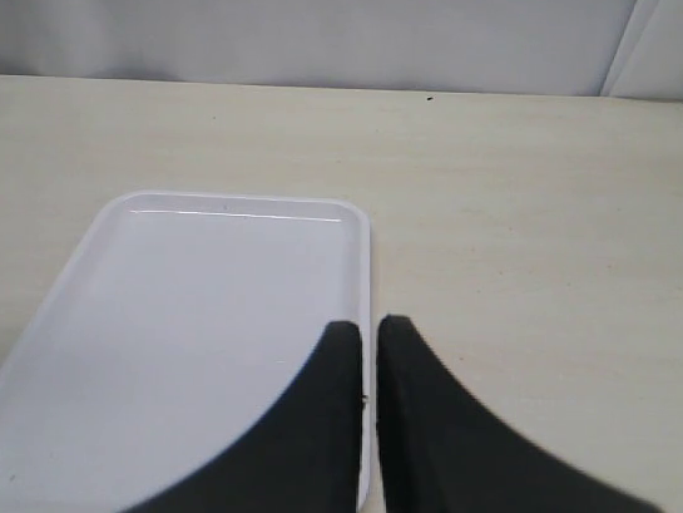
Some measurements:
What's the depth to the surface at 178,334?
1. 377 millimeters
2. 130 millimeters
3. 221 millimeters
1
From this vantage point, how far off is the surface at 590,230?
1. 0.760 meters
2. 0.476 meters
2
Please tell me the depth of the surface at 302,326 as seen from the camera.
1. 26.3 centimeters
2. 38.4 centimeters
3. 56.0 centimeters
2
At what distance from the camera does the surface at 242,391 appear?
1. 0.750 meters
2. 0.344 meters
2
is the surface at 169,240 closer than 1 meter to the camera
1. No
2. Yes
2
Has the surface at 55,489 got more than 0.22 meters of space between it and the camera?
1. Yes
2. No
1
